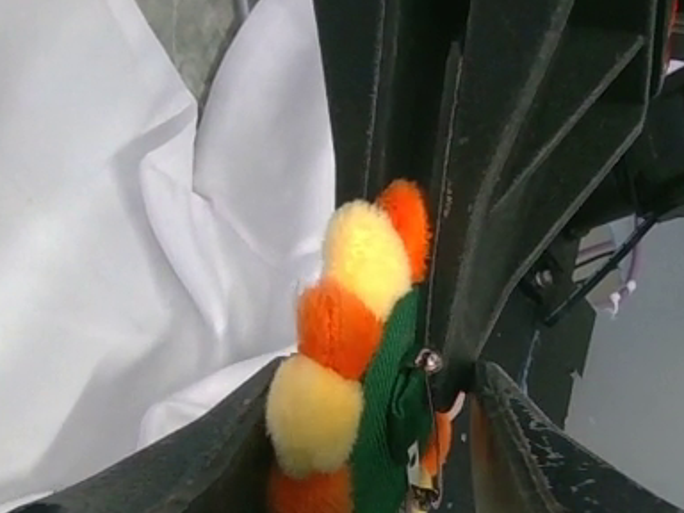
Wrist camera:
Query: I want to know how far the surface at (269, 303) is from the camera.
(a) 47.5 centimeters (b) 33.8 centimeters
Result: (b) 33.8 centimeters
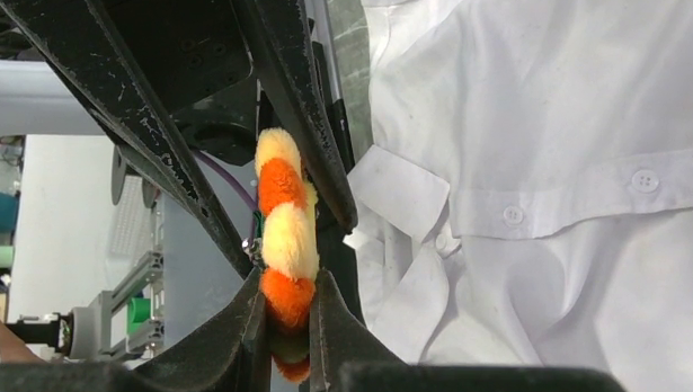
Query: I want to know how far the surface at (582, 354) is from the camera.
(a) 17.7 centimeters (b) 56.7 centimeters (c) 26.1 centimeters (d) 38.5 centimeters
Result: (c) 26.1 centimeters
